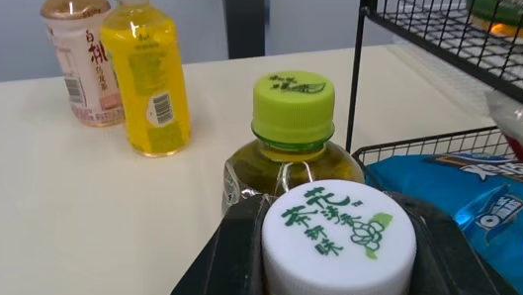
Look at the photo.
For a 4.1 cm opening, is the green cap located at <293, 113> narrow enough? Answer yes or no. Yes
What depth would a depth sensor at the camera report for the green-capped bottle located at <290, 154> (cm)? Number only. 14.1
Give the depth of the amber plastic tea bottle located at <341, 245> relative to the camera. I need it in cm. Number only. 7.3
